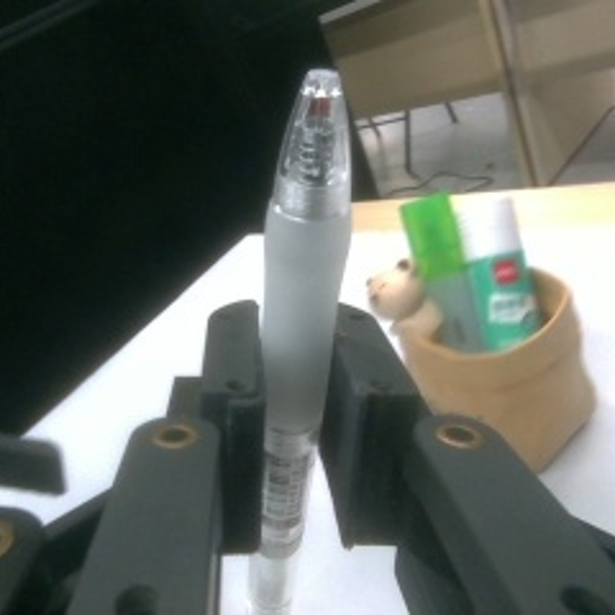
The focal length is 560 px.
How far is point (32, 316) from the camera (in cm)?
117.5
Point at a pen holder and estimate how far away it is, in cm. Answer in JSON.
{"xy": [518, 388], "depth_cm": 22.9}
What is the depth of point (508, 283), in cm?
24.3
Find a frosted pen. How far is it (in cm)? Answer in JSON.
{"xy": [308, 224], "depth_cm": 7.5}
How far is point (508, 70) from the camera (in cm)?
153.9
